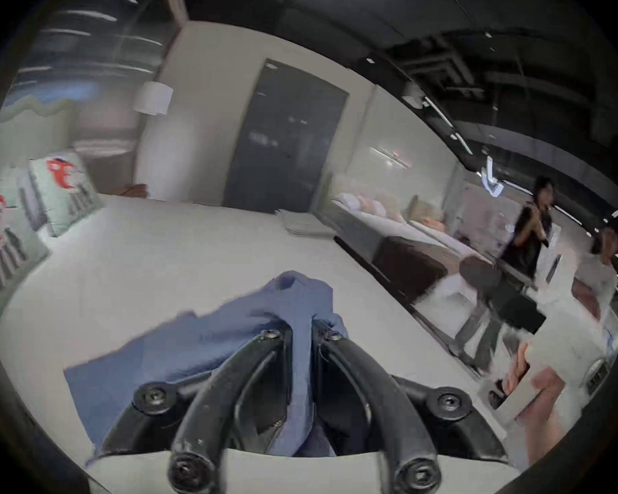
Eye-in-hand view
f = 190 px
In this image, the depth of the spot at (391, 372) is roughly 0.417 m.
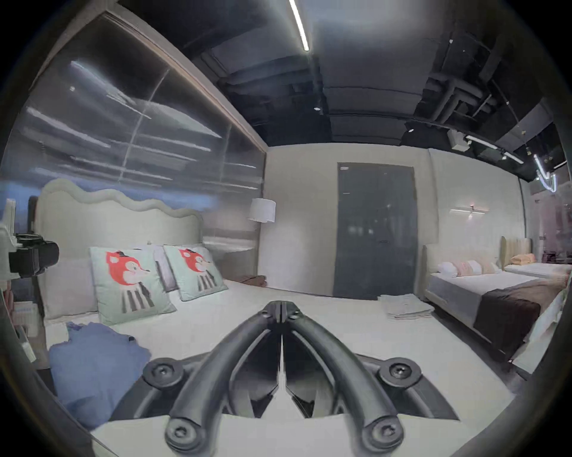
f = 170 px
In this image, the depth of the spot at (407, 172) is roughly 2.412 m.
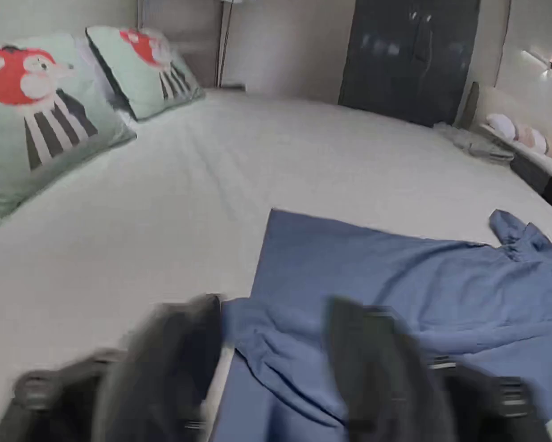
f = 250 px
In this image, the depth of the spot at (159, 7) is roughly 1.132 m.
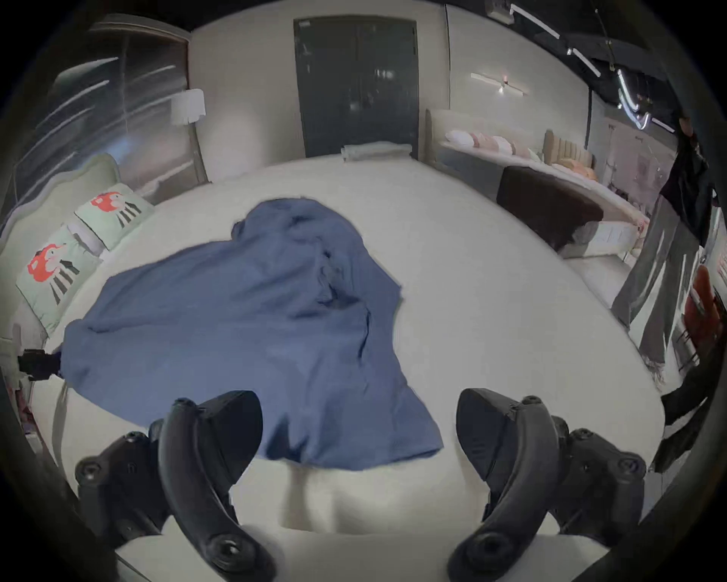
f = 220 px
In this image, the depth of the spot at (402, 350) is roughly 0.178 m.
